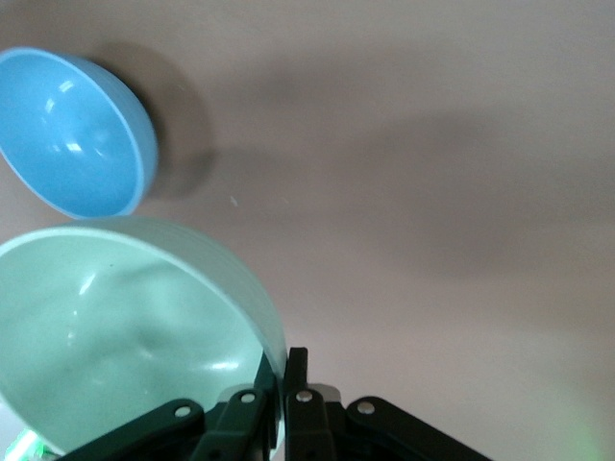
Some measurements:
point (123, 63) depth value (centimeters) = 28.3
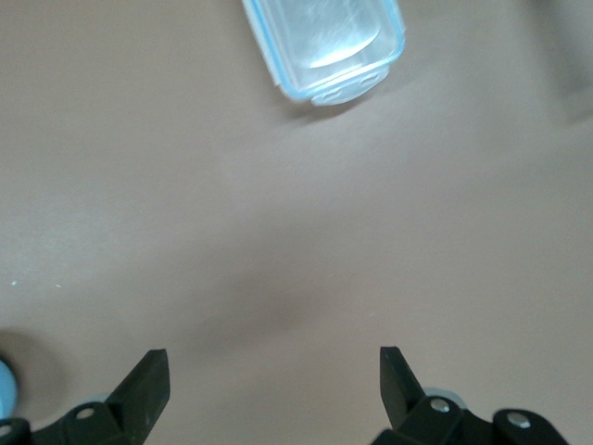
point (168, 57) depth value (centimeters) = 42.6
